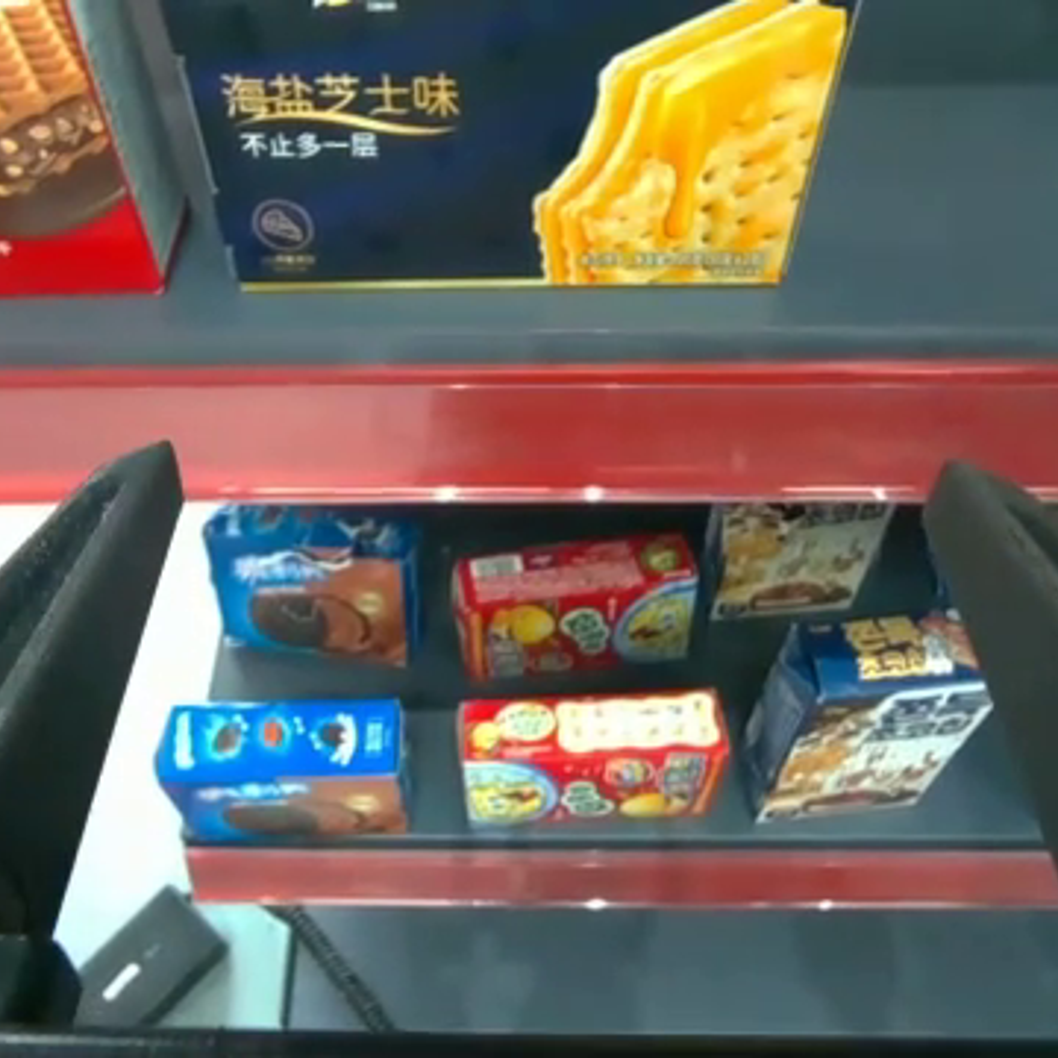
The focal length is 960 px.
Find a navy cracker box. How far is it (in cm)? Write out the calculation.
Location: (459, 142)
Endpoints: (201, 144), (815, 144)
Size in pixels = 815 − 201 = 614 px
Physical size ≈ 15.4 cm
Depth = focal length × physical size / size in pixels = 960 × 15.4 / 614 = 24.1 cm
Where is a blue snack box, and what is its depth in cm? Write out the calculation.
Location: (277, 768)
Endpoints: (157, 773), (401, 767)
Size in pixels = √((401 − 157)² + (773 − 767)²) = 244 px
Physical size ≈ 13.3 cm
Depth = focal length × physical size / size in pixels = 960 × 13.3 / 244 = 52.3 cm
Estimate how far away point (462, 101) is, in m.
0.23
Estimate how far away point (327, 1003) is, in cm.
87.9
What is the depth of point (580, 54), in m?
0.22
